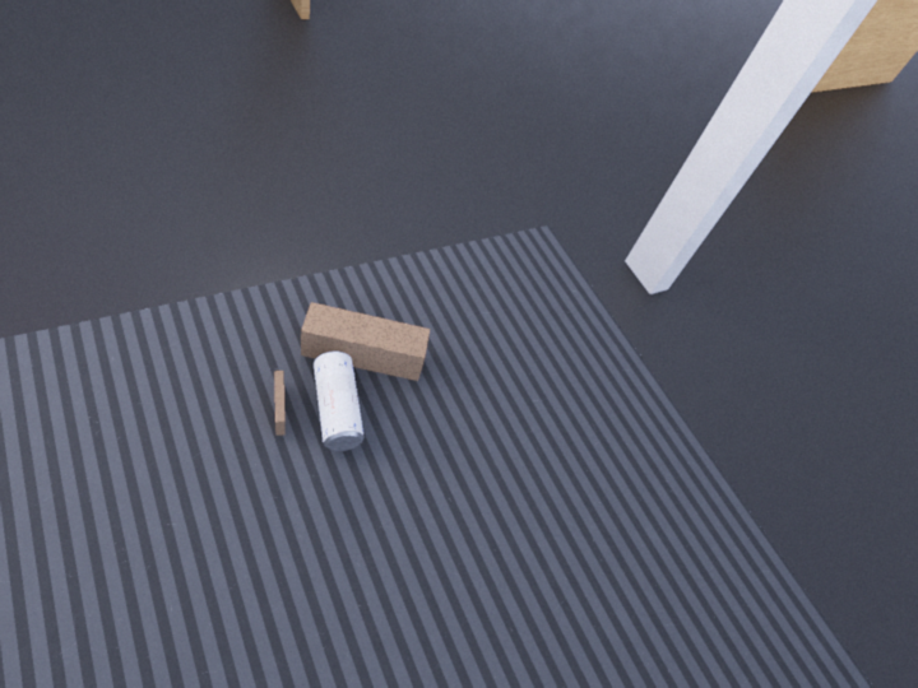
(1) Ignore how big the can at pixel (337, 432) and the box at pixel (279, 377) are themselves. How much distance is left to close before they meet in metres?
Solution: 0.043
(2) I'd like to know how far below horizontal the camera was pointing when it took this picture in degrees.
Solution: 52
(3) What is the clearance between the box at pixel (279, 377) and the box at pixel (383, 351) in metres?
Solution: 0.056
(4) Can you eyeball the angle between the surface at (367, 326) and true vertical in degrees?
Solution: 90
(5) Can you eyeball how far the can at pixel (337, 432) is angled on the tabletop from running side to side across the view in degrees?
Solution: 77
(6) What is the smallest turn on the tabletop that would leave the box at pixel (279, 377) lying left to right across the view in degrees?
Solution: 80
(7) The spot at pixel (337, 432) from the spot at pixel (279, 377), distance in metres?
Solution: 0.119
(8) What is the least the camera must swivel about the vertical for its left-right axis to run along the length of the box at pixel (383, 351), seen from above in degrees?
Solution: 7
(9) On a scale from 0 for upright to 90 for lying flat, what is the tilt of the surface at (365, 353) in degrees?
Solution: 0
